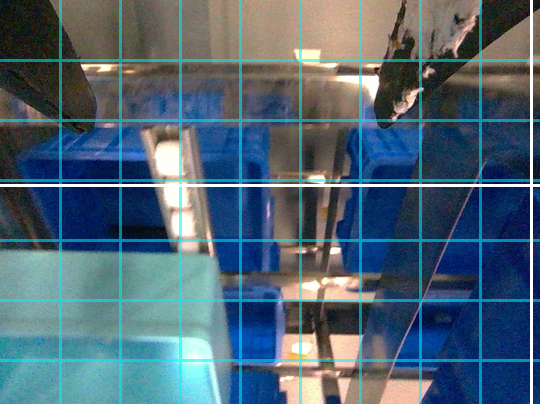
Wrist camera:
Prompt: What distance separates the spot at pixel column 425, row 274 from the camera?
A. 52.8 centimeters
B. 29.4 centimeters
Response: B

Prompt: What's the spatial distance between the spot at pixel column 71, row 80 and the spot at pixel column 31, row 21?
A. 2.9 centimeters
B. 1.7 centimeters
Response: B

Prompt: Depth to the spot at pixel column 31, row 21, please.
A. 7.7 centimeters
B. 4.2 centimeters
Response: A

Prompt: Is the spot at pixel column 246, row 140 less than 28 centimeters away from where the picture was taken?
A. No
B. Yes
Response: A

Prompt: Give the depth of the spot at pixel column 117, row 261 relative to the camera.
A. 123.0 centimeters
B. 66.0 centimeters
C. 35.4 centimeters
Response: C

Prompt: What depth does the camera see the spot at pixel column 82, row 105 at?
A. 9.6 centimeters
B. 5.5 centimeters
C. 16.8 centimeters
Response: A

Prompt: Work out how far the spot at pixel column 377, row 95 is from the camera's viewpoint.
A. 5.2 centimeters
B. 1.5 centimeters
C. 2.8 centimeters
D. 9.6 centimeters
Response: D

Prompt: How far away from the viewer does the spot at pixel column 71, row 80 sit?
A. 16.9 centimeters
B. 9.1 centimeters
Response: B

